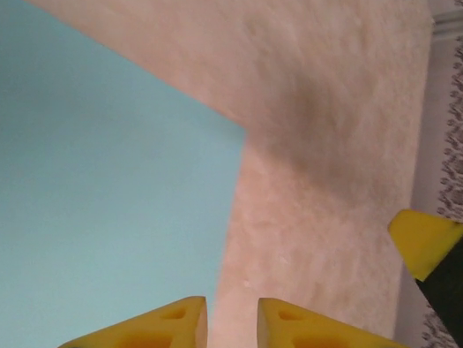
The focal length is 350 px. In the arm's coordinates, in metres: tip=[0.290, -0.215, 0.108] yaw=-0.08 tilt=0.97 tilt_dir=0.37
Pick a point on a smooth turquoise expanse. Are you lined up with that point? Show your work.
Smooth turquoise expanse: pixel (95, 176)
Going straight down, the gripper lands at: (61, 253)
Offset right in the picture ≈ 0.017 m
Offset up in the picture ≈ 0.033 m
Picture right, in the arm's axes = (cos(yaw), sin(yaw)) = (cos(-0.08), sin(-0.08)) = (0.997, -0.080)
Picture up, in the arm's axes = (-sin(yaw), cos(yaw)) = (0.080, 0.997)
Move = offset right × picture right + offset up × picture up = 0.017 × (0.997, -0.080) + 0.033 × (0.080, 0.997) = (0.020, 0.032) m
Target = tip + move = (0.290, -0.215) + (0.020, 0.032) = (0.310, -0.183) m
Length of the move = √(0.020² + 0.032²) = 0.038 m
Lined up (within 0.02 m)? 0.038 ≥ 0.02, so no
